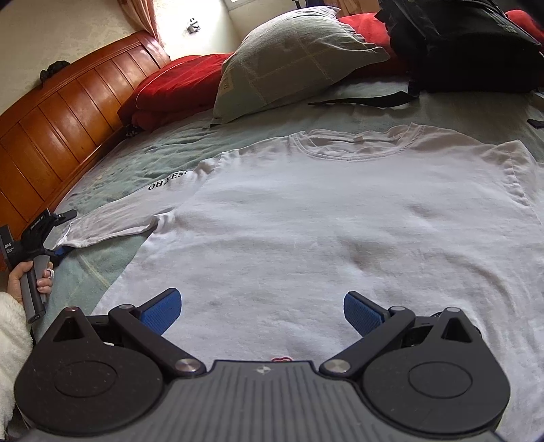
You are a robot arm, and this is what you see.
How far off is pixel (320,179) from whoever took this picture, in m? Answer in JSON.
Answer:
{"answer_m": 0.279}
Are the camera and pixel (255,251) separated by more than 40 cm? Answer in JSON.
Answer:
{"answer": false}
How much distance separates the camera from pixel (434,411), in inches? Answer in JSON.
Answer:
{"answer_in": 1.3}
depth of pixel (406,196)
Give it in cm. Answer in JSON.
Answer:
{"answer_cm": 21.2}
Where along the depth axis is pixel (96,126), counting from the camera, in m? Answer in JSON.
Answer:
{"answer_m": 0.965}
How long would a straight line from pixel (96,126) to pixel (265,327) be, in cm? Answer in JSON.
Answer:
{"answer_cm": 127.8}
